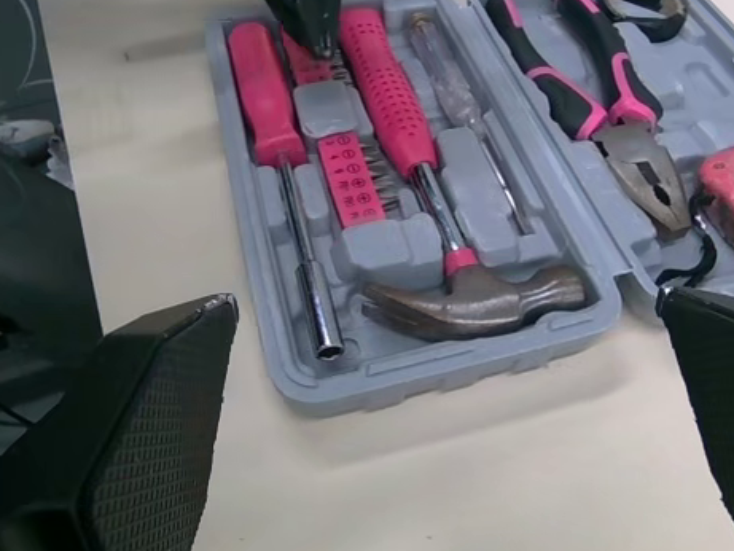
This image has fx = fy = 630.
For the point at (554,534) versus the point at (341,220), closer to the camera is the point at (554,534).
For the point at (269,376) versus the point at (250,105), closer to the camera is the point at (269,376).
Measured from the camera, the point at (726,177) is 24 cm away.
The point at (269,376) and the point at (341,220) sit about 6 cm from each other.
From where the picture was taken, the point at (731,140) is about 26 cm away.
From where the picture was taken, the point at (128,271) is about 24 cm away.
